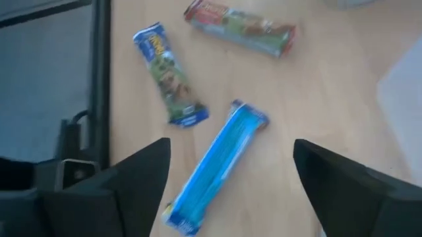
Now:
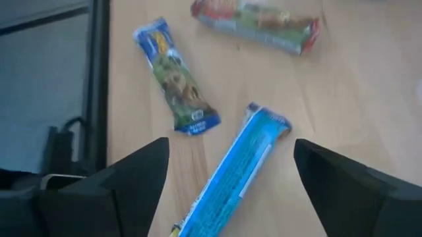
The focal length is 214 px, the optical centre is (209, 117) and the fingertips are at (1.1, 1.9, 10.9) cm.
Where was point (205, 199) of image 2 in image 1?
[193, 182]
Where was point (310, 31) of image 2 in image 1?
[288, 37]
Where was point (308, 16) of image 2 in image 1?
[287, 24]
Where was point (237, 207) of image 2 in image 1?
[220, 187]
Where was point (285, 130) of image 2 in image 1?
[263, 123]
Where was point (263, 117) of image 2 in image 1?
[244, 112]
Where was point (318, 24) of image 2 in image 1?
[295, 30]
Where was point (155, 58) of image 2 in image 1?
[153, 60]
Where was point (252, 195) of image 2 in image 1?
[233, 176]
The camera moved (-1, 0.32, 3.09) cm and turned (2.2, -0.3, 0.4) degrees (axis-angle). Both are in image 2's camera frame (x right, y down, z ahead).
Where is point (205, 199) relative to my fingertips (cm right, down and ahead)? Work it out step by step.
Match in image 1: (193, 182)
Lens distortion: small
Corrected for the turn = (193, 182) rotated by (-2.2, 0.3, -0.4) degrees = (194, 191)
Disparity in x = 194 − 205 = -11 px
Pixels from centre = 194 − 209 = -15 px
Depth = (focal length × move right − pixels from centre × move ahead) ÷ disparity = (214 × (-1) − (-15) × 3.09) ÷ (-11) = (-214 − (-46.35)) ÷ (-11) = -167.65 ÷ (-11) = 15.2 cm
Right of the camera = (x − centre x) × depth ÷ focal length = (205 − 209) × 15.2 ÷ 214 = -0.3 cm
Down from the camera = (y − centre y) × depth ÷ focal length = (199 − 117) × 15.2 ÷ 214 = 5.8 cm
Offset = (right, down, depth) − fingertips = (-0.3, 5.8, 15.2) − (1.1, 1.9, 10.9) = (-1.4, 3.9, 4.3) cm
Between the fingers? no
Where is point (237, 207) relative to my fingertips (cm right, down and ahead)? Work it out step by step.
Match in image 1: (220, 187)
Lens distortion: small
Corrected for the turn = (220, 187) rotated by (-2.2, 0.3, -0.4) degrees = (222, 196)
Disparity in x = 222 − 237 = -15 px
Pixels from centre = 222 − 209 = 13 px
Depth = (focal length × move right − pixels from centre × move ahead) ÷ disparity = (214 × (-1) − 13 × 3.09) ÷ (-15) = (-214 − 40.17) ÷ (-15) = -254.17 ÷ (-15) = 16.9 cm
Right of the camera = (x − centre x) × depth ÷ focal length = (237 − 209) × 16.9 ÷ 214 = 2.2 cm
Down from the camera = (y − centre y) × depth ÷ focal length = (207 − 117) × 16.9 ÷ 214 = 7.1 cm
Offset = (right, down, depth) − fingertips = (2.2, 7.1, 16.9) − (1.1, 1.9, 10.9) = (1.1, 5.2, 6.0) cm
Between the fingers? no
